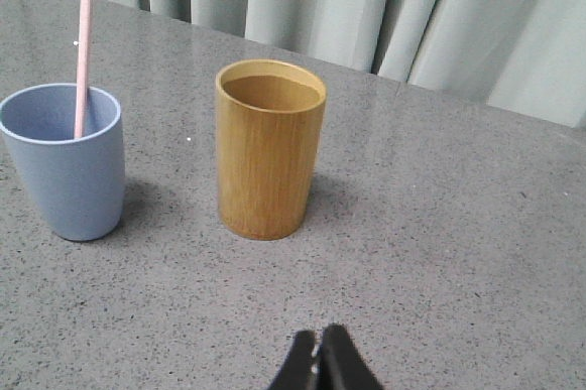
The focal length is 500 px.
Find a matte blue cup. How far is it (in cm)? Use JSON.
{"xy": [73, 176], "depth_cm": 34.3}
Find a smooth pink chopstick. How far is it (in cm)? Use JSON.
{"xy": [82, 103], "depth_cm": 36.3}
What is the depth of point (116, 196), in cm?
38.6
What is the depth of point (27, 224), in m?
0.40
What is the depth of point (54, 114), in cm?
37.9
